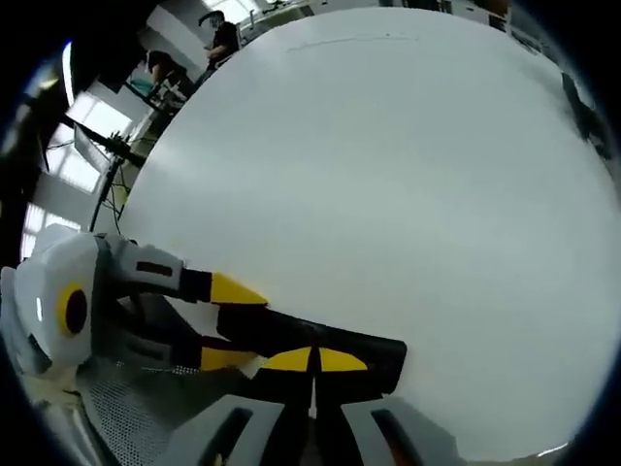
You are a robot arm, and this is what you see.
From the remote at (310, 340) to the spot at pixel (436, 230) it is 11.9 centimeters.
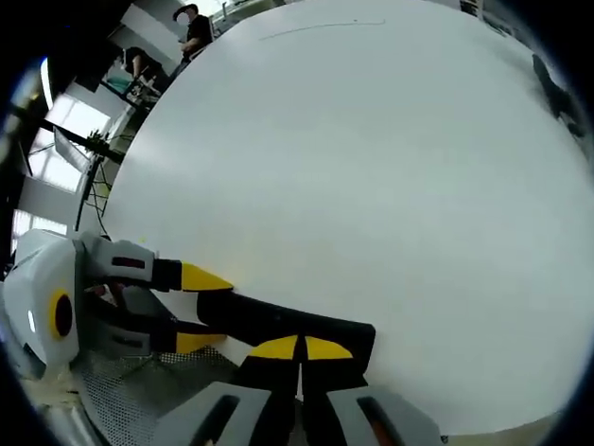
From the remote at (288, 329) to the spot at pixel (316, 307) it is 2.6 centimeters.
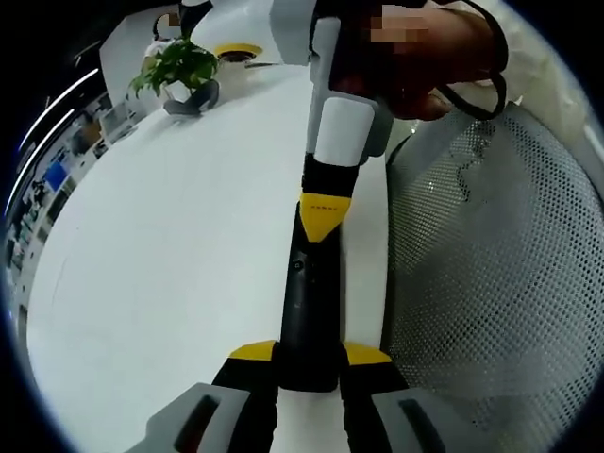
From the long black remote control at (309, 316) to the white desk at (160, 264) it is 15.8 centimeters.
